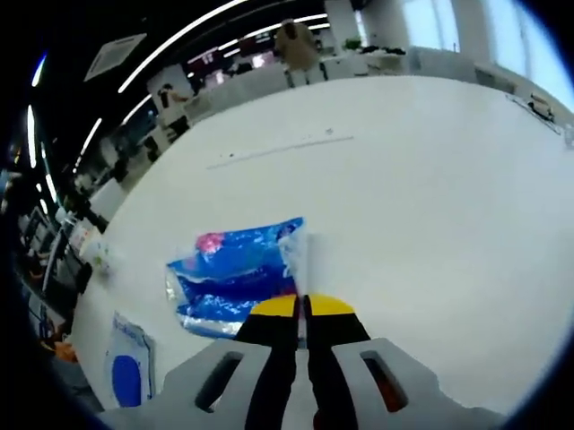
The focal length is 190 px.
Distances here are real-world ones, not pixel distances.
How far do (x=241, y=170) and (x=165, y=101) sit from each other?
10.834 ft

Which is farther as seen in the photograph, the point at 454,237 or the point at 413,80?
the point at 413,80

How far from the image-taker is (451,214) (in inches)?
5.67

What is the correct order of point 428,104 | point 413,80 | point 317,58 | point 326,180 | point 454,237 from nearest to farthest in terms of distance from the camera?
point 454,237 → point 326,180 → point 428,104 → point 413,80 → point 317,58

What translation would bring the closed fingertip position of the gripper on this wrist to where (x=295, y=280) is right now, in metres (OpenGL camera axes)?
(-0.012, 0.007, 0.003)

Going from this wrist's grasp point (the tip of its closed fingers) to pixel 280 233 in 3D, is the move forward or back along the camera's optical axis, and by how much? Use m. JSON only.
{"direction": "forward", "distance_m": 0.027}

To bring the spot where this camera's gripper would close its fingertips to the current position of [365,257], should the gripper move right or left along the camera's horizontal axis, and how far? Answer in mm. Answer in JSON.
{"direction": "right", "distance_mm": 46}

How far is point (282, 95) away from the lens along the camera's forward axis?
673 millimetres

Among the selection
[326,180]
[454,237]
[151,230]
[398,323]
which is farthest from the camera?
[151,230]

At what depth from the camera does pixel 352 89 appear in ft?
1.68

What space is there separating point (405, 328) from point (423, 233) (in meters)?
0.09

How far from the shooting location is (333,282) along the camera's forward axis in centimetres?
14.1

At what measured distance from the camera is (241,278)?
5.38 inches

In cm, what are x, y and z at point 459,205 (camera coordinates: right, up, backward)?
(17.3, 0.5, -14.6)

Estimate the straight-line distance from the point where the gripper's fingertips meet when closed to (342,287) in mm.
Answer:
26

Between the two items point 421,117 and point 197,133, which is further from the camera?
point 197,133

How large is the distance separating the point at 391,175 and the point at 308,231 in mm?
120

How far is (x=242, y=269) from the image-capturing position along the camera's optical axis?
0.14 m

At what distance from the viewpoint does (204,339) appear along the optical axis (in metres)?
0.13

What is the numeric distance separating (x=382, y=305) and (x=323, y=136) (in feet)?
0.91

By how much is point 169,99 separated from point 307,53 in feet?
7.43

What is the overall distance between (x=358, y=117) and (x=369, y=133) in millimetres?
79

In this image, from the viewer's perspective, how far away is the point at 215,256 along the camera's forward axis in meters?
0.16

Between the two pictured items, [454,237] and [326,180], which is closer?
[454,237]

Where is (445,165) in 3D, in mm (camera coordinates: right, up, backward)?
(196, 60, -189)

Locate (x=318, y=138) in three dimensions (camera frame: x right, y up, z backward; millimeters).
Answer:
(38, 124, -309)

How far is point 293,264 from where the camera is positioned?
0.418 feet
